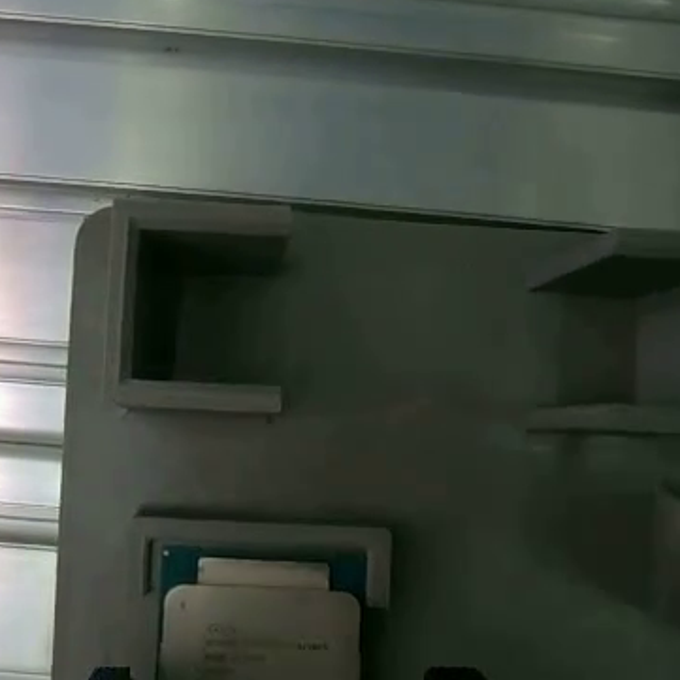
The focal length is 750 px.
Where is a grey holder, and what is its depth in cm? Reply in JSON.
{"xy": [669, 317], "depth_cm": 16.3}
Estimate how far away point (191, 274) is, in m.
0.175
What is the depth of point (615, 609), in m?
0.177
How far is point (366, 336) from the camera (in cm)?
17.6
